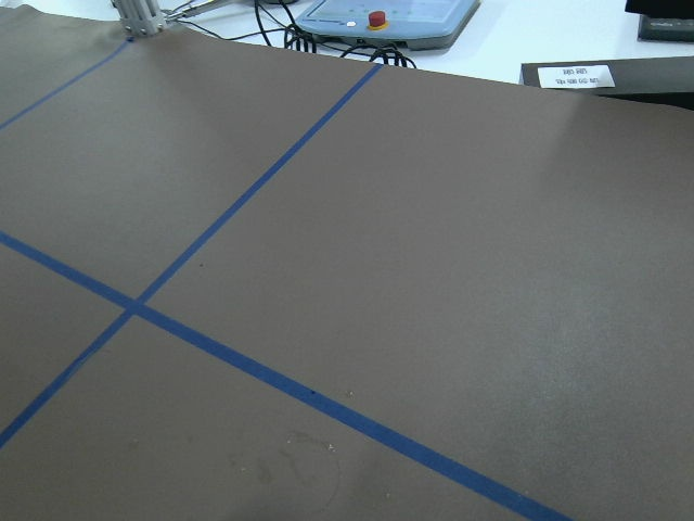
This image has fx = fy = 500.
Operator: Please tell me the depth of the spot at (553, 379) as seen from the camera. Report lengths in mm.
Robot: 310
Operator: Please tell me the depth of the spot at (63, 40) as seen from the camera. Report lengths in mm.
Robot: 796
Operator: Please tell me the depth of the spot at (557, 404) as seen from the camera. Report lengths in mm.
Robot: 299
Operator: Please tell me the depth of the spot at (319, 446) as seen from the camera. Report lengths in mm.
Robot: 303
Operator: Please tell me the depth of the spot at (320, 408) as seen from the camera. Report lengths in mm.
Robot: 319
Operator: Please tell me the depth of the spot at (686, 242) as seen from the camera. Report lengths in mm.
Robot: 364
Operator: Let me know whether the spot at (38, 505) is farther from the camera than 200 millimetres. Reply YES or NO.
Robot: YES
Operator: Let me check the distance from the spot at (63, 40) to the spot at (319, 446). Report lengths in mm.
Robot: 805
